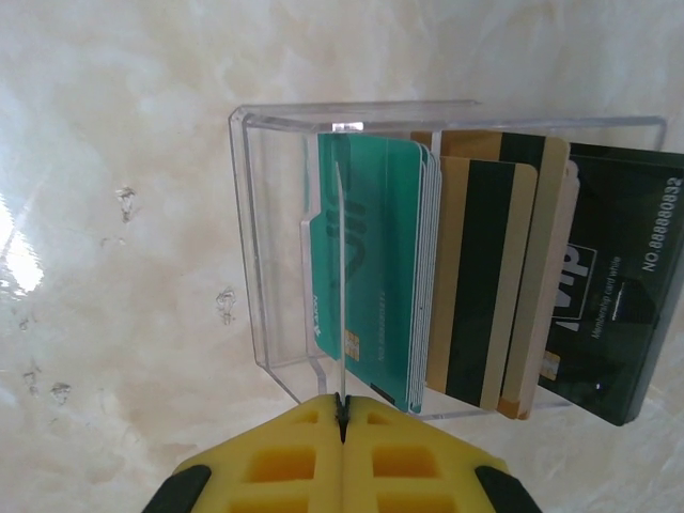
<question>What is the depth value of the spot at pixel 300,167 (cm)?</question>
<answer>~15.3 centimetres</answer>
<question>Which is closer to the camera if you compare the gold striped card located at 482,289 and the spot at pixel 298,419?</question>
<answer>the spot at pixel 298,419</answer>
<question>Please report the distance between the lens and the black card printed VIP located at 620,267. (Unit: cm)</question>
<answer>~12.8 centimetres</answer>
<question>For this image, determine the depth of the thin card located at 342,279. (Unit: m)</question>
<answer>~0.143 metres</answer>
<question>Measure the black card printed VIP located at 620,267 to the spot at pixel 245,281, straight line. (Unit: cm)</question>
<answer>~13.0 centimetres</answer>
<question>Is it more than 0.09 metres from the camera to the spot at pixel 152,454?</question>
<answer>yes</answer>
